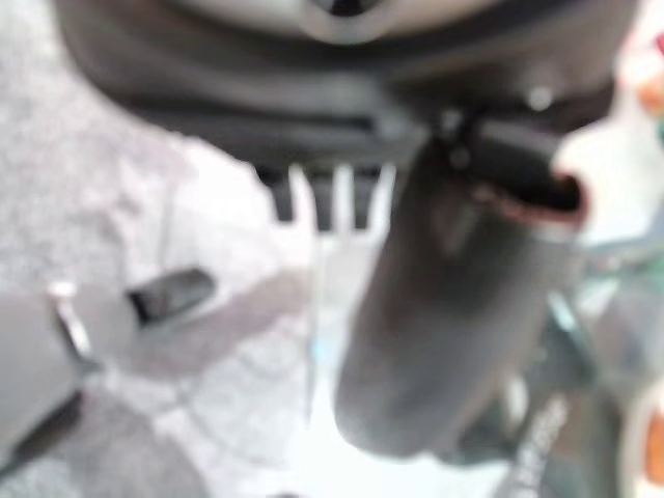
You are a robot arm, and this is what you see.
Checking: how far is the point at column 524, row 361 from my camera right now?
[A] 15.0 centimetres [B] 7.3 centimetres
[B]
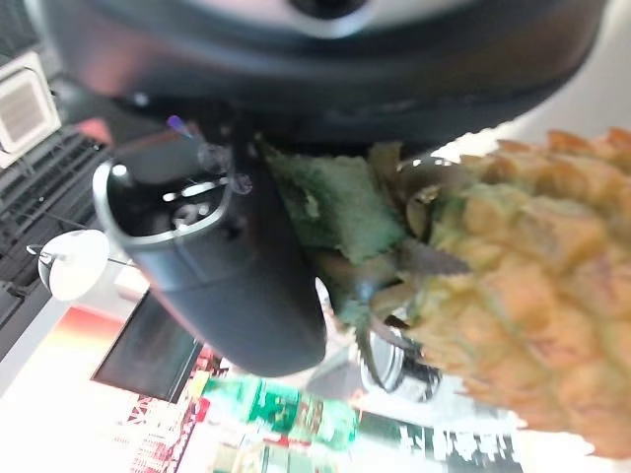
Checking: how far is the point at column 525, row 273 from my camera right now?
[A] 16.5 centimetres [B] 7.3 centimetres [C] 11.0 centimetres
[B]
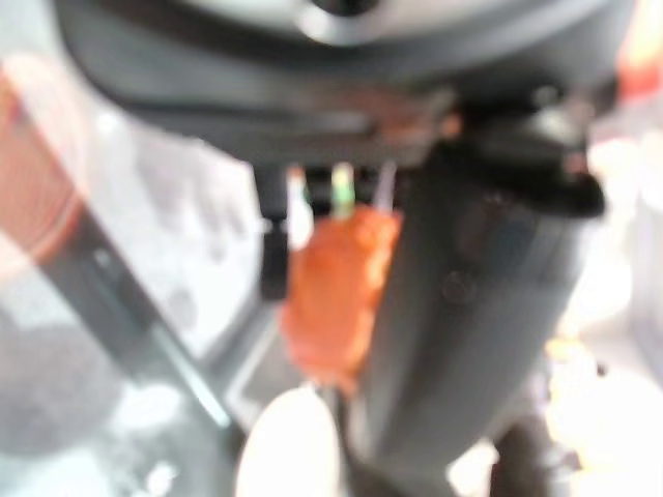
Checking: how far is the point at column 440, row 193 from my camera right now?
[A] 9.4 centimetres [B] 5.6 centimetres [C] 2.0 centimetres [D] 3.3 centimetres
[B]
